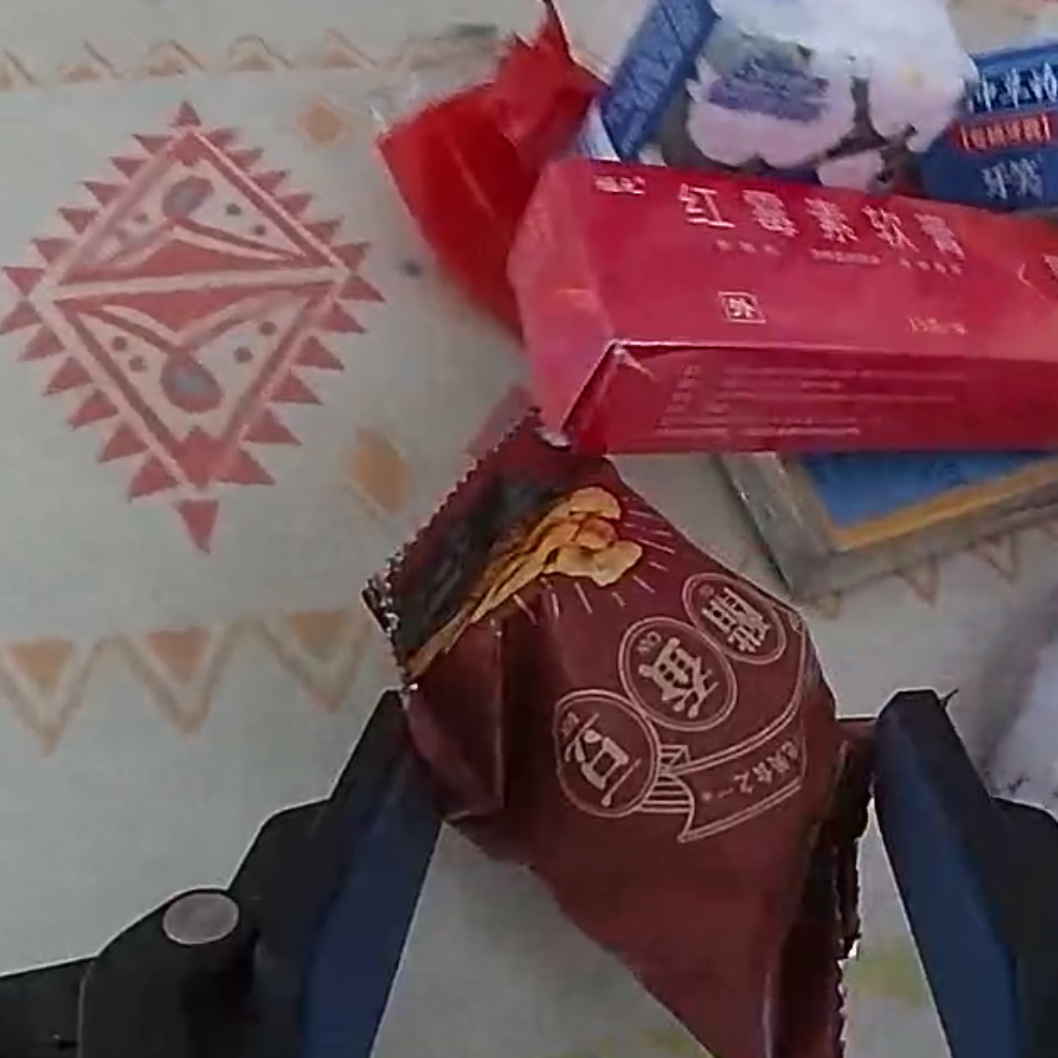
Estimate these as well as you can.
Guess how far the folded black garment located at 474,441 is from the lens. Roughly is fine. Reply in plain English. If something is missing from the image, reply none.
none
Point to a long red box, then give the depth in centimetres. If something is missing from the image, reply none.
838,323, 15 cm
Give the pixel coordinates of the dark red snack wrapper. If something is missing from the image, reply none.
653,744
